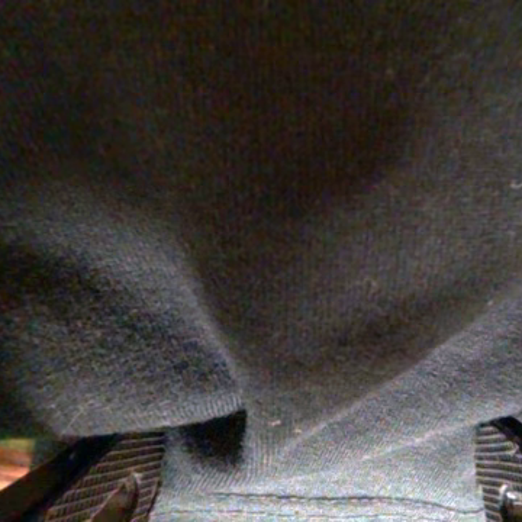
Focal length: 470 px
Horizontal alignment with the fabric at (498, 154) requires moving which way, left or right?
right
